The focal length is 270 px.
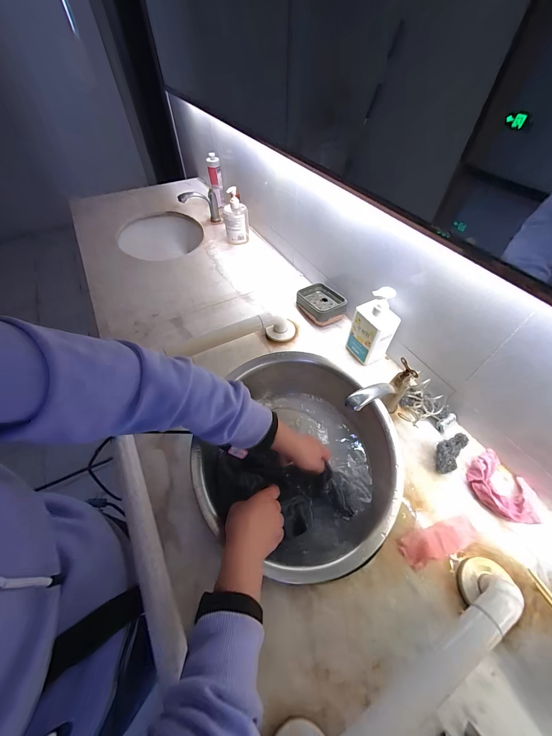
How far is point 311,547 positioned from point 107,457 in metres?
0.41

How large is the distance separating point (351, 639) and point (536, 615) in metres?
0.26

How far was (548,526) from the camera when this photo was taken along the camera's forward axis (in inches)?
17.22

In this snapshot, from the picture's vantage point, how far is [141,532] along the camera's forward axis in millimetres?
376

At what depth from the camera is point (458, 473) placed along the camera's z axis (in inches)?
19.06

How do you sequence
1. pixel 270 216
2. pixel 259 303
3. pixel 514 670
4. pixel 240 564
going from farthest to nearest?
pixel 270 216 → pixel 259 303 → pixel 514 670 → pixel 240 564

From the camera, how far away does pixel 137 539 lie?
370 millimetres

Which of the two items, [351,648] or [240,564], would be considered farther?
[351,648]

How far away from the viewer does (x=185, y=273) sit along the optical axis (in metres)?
0.89

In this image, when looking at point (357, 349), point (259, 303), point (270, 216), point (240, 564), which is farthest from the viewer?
point (270, 216)

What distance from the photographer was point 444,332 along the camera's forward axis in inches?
20.44

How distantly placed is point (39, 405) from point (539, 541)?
68.5 centimetres

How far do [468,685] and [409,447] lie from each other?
30.4 cm

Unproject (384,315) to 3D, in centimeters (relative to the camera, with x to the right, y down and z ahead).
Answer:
(22.3, -10.9, 55.6)

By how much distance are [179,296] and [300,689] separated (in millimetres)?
852

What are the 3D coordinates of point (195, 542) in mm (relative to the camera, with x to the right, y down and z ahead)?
(-127, 277, 429)

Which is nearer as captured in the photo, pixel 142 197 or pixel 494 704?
pixel 494 704

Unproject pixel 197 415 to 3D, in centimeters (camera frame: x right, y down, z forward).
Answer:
(-9.3, 5.7, 32.1)

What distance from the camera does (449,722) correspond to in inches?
12.64

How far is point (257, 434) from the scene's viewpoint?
0.36 metres

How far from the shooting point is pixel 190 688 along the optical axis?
0.683 ft

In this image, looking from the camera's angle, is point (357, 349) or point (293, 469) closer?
point (293, 469)

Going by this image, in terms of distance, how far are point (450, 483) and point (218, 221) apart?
3.882ft
